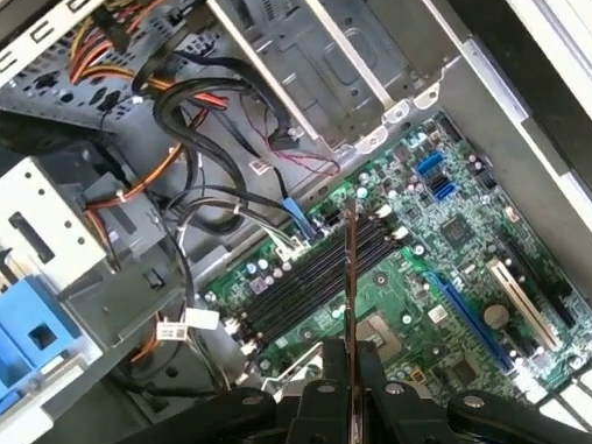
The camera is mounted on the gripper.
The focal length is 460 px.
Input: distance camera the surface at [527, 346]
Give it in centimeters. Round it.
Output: Somewhere near 36 centimeters.
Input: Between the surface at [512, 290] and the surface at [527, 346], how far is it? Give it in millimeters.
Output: Around 52 millimeters.
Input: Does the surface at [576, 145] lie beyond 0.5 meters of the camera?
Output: Nope
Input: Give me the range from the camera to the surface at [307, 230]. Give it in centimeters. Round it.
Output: Roughly 35 centimeters from the viewpoint.
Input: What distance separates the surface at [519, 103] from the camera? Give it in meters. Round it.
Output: About 0.20 meters from the camera.
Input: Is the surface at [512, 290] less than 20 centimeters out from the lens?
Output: Nope
